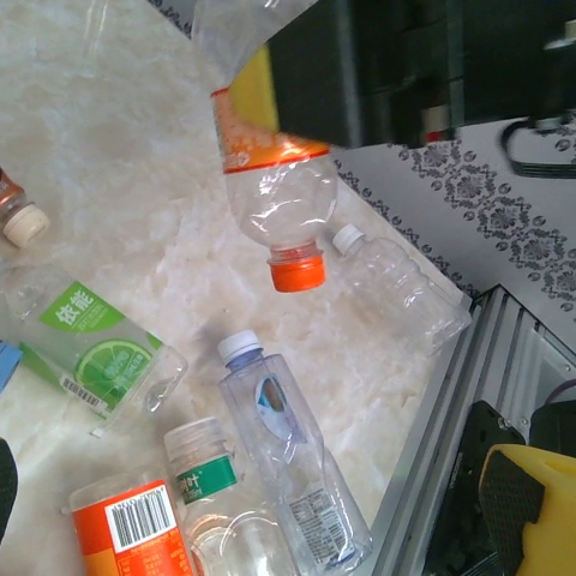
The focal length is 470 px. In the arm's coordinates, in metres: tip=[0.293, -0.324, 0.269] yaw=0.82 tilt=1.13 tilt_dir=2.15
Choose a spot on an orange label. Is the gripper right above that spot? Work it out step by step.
Orange label: at (127, 533)
Where the gripper would land: (55, 569)
Gap right in the picture ≈ 0.025 m
Gap up in the picture ≈ 0.013 m
Picture right, in the arm's axes = (cos(yaw), sin(yaw)) = (cos(0.82), sin(0.82)) = (0.682, 0.731)
Picture up, in the arm's axes = (-sin(yaw), cos(yaw)) = (-0.731, 0.682)
Move = gap right × picture right + gap up × picture up = 0.025 × (0.682, 0.731) + 0.013 × (-0.731, 0.682) = (0.008, 0.027) m
Goal = tip + move = (0.293, -0.324) + (0.008, 0.027) = (0.301, -0.297) m
Distance to move = √(0.008² + 0.027²) = 0.028 m
Lined up (within 0.02 m)? 0.028 ≥ 0.02, so no
